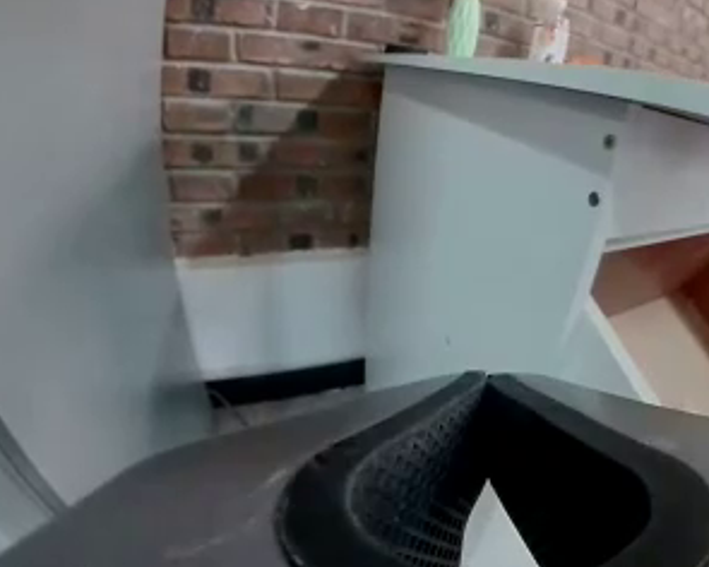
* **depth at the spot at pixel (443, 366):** 420 mm
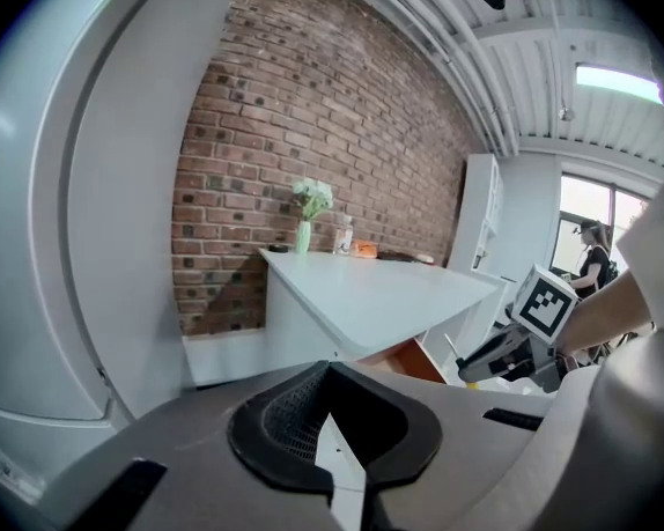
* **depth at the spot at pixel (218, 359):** 669 mm
